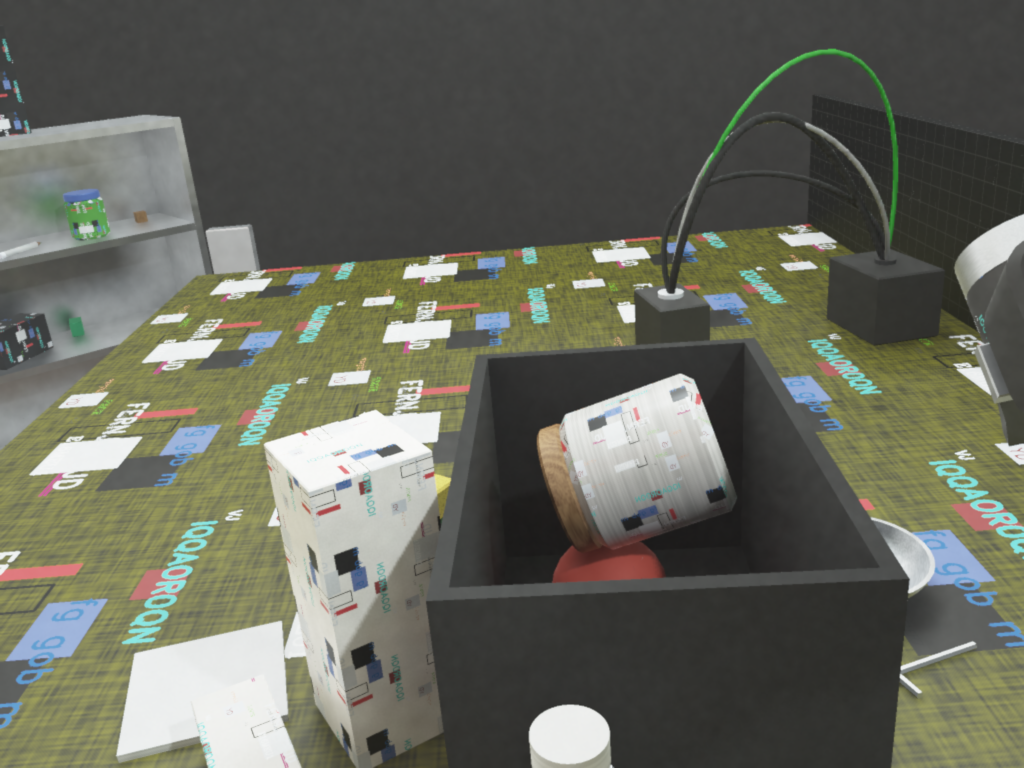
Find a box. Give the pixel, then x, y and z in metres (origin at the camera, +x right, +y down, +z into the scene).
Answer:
[363,577], at (-0.079, 0.103, 0.487)

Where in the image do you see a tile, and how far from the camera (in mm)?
[192, 677], 608 mm

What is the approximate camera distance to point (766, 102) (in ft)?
9.91

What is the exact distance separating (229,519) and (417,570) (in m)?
0.37

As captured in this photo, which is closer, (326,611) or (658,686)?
(658,686)

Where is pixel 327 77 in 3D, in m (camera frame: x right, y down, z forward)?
(-0.628, -1.043, 3.109)

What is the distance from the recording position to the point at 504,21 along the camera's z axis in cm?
299.4

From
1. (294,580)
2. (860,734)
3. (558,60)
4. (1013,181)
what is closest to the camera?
(860,734)

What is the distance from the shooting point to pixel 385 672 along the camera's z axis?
51.3cm

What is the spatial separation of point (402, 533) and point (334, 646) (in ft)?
0.24

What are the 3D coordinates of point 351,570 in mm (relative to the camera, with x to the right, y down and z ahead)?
(-85, 98, 482)

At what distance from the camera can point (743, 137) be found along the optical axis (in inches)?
120.81

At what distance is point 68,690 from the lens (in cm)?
61.4

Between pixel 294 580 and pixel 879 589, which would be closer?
pixel 879 589

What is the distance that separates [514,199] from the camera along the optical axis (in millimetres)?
3212

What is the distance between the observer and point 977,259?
0.37 metres

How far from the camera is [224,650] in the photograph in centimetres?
63.2

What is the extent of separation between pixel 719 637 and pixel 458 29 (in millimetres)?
2933

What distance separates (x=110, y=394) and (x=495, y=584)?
2.381 feet
